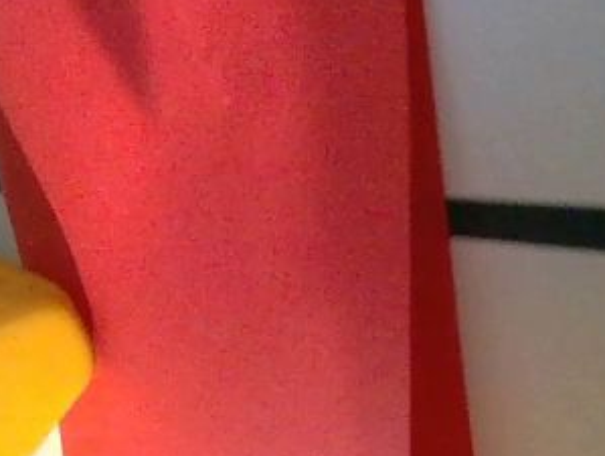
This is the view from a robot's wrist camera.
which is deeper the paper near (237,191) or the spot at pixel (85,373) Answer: The spot at pixel (85,373).
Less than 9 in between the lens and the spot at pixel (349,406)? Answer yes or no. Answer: Yes.
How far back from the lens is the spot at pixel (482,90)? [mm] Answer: 74 mm.
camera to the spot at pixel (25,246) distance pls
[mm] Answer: 147 mm.
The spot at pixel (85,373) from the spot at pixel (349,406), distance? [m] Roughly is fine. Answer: 0.06 m.
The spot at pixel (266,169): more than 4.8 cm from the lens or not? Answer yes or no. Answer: Yes.
